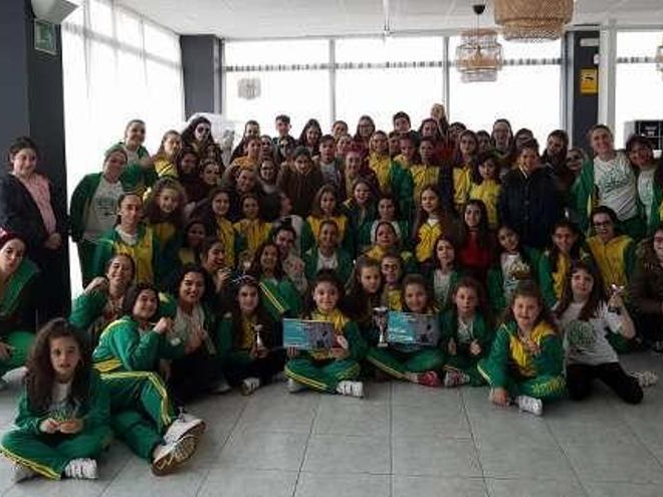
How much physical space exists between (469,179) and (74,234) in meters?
2.68

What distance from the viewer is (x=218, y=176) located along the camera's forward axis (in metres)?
5.36

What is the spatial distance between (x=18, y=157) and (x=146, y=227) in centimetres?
79

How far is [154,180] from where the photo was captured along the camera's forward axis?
529cm

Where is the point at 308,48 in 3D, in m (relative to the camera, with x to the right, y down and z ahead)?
(-0.35, -3.13, 12.42)

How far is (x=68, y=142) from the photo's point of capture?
697cm

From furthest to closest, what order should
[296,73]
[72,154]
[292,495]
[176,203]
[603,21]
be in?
1. [296,73]
2. [603,21]
3. [72,154]
4. [176,203]
5. [292,495]

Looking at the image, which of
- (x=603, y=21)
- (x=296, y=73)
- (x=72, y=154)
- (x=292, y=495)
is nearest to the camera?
(x=292, y=495)

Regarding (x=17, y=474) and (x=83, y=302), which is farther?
(x=83, y=302)

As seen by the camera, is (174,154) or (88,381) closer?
(88,381)

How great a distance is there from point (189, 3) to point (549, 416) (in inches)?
260

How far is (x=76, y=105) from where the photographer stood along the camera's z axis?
717 cm

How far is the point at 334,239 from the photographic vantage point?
16.3 feet

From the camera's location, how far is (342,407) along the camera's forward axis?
3972mm

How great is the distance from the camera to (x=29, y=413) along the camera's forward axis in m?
3.17

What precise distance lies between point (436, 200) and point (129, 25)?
5.45m

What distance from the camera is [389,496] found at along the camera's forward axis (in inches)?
116

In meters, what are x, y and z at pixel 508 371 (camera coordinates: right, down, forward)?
(0.90, 0.63, 4.01)

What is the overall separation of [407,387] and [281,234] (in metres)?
1.21

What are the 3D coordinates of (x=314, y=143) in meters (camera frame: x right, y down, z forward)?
(-0.14, -0.91, 6.86)

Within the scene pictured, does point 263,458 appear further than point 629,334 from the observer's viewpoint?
No

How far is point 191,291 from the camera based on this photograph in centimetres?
400

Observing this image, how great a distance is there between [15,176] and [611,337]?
12.0ft
